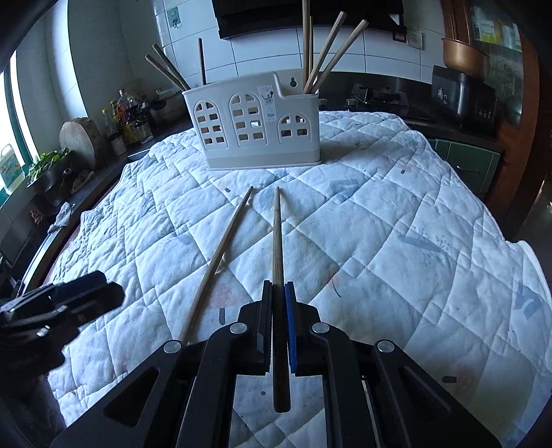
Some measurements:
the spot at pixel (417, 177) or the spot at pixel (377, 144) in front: The spot at pixel (417, 177).
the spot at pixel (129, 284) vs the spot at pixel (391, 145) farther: The spot at pixel (391, 145).
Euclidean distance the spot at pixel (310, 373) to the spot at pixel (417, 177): 301 mm.
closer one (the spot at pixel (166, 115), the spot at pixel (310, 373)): The spot at pixel (310, 373).
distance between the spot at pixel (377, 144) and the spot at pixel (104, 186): 847 mm.
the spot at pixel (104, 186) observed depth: 577 mm.
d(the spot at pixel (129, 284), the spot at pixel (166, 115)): 999 mm.
